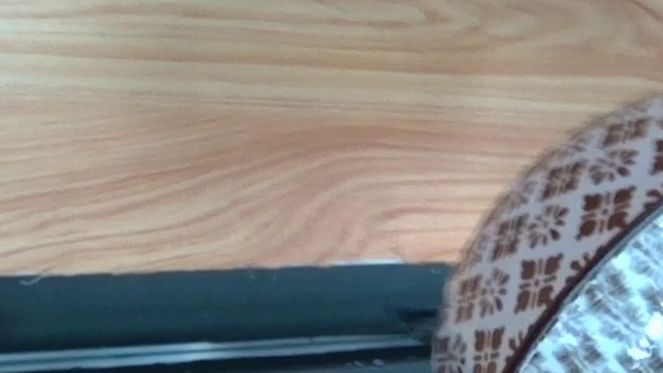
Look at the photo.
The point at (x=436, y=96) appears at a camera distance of twenty-six centimetres.
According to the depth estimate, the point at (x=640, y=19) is twenty-seven centimetres from the camera.
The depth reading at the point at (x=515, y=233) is twelve centimetres.
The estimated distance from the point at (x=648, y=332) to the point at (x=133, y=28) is fifteen centimetres.
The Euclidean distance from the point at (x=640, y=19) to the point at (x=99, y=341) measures twenty centimetres.
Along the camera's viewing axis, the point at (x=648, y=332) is sixteen centimetres out.
